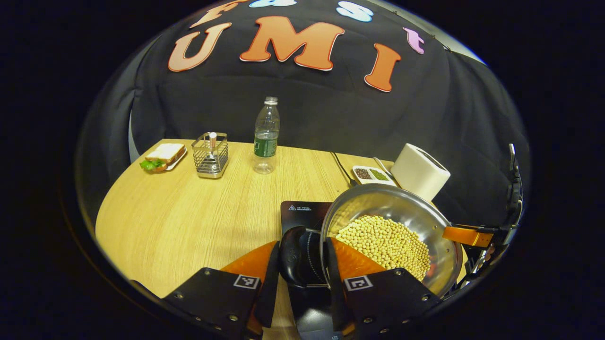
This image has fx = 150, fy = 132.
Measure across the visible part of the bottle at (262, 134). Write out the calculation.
Real span ≈ 5.9 cm
Edge pixels: (254, 134), (277, 136)
Apparent span = sqrt((277 - 254)^2 + (136 - 134)^2) = 23 px
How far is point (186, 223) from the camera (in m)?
0.225
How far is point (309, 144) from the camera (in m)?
0.694
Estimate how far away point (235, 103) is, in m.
0.532
